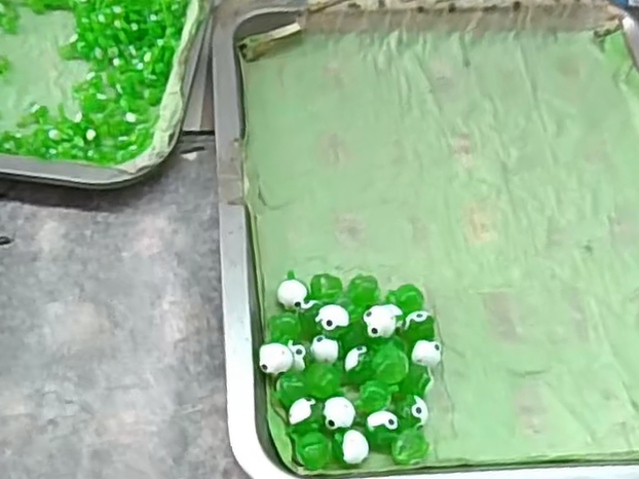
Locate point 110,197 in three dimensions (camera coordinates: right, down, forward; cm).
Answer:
(-11.5, -2.1, 38.3)

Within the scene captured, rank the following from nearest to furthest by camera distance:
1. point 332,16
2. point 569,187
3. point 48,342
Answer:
1. point 48,342
2. point 569,187
3. point 332,16

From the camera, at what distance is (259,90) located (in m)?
0.437

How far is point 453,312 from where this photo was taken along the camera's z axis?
0.361 metres

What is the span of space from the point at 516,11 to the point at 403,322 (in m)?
0.232

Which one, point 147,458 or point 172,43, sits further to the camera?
point 172,43

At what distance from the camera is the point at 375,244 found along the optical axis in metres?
0.383

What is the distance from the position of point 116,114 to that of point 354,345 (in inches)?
7.74

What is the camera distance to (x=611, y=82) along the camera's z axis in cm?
46.5

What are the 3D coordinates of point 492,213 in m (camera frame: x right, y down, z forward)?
(0.090, -0.011, 0.402)

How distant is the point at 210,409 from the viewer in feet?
1.037

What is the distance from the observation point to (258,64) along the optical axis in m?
0.446

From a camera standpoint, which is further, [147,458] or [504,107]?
[504,107]

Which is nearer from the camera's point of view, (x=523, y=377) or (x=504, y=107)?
(x=523, y=377)

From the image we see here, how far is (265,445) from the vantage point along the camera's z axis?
292 millimetres

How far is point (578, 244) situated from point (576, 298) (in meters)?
0.034

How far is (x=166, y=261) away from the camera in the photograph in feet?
1.178

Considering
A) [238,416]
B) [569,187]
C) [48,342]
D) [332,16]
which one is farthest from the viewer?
[332,16]

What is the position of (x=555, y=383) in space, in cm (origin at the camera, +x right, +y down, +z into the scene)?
(10.9, 7.0, 34.4)

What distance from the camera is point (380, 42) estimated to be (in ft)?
1.531

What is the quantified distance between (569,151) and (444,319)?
0.454 feet

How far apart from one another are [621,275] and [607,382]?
2.53 inches

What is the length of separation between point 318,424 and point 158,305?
0.101 metres
